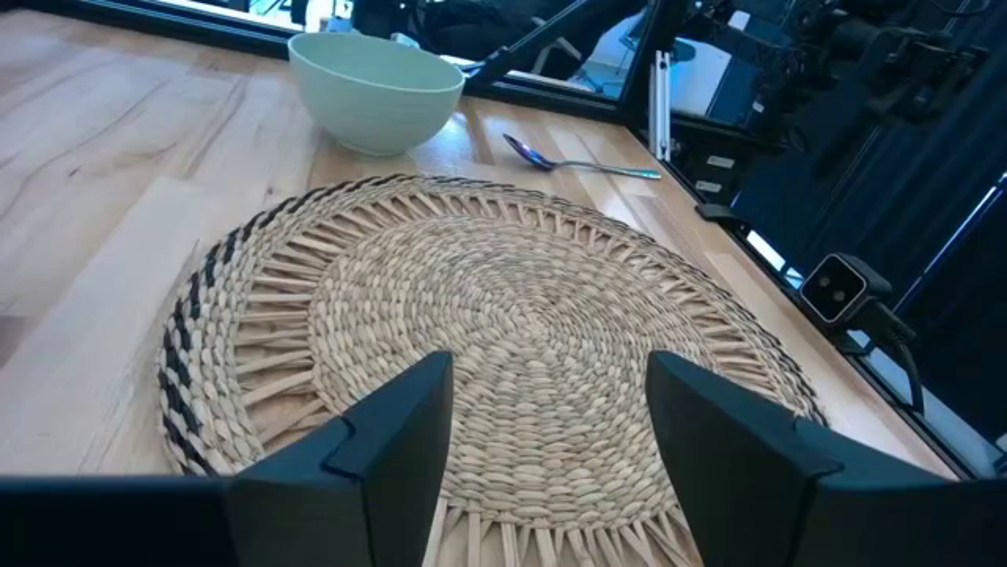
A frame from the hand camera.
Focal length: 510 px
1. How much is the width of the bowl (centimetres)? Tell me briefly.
Close to 13.4 centimeters.
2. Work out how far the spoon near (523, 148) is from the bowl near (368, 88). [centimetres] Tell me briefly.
About 19.7 centimeters.
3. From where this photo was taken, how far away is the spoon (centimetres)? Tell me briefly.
Looks like 55.7 centimeters.
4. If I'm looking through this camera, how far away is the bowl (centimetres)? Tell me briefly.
Somewhere near 40.9 centimeters.
